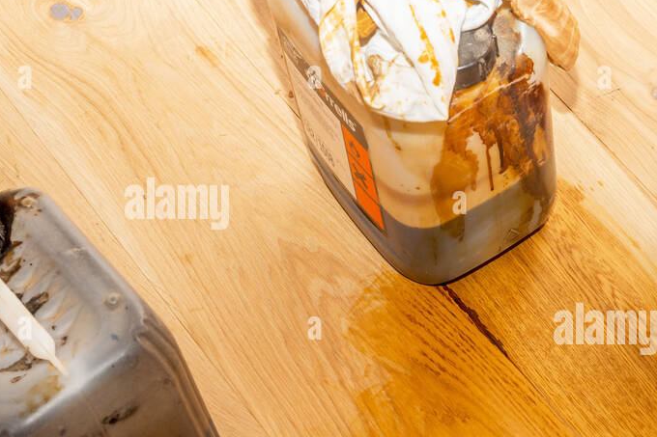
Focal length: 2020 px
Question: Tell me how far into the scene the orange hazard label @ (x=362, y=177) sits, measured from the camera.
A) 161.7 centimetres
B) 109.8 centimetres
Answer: A

